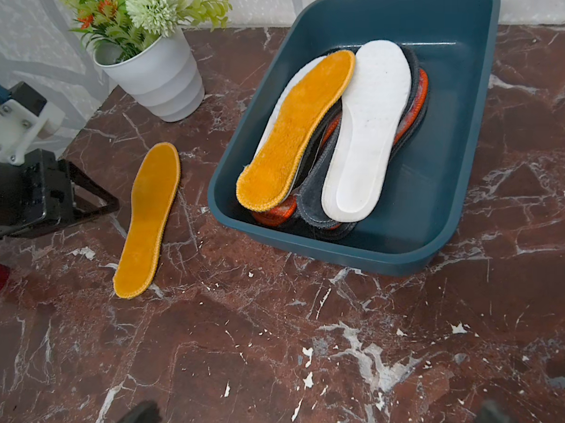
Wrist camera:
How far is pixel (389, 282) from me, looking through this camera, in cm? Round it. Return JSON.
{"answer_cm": 30}
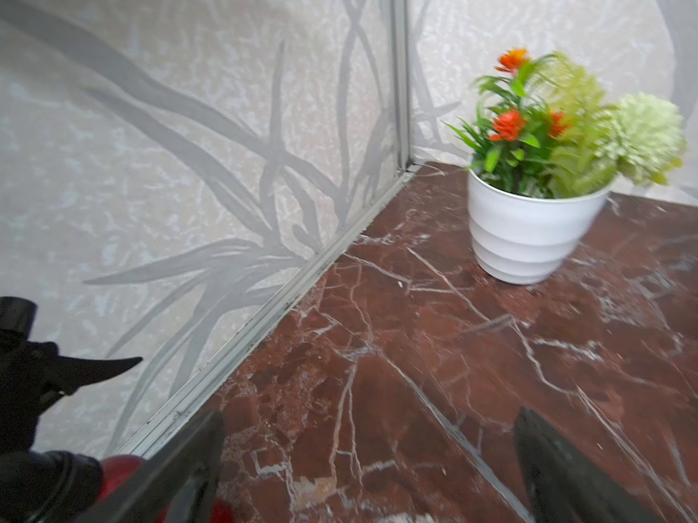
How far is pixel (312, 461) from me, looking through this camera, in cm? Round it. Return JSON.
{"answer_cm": 24}
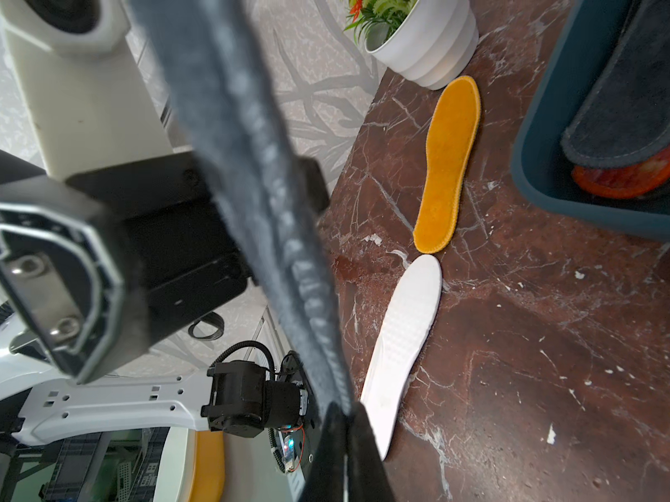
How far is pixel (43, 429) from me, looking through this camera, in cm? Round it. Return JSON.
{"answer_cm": 31}
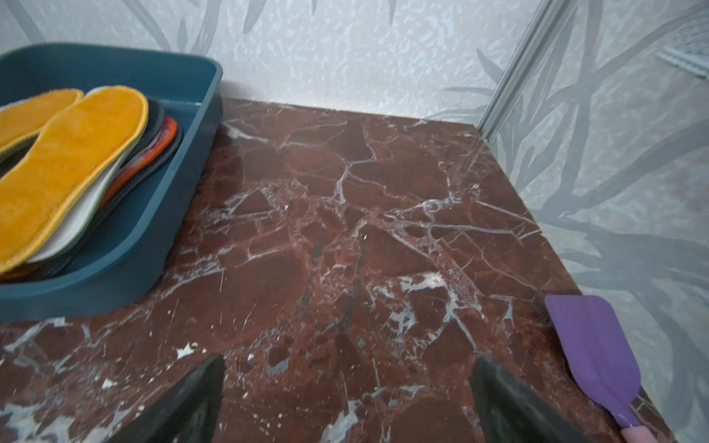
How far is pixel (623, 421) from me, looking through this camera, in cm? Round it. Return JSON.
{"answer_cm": 20}
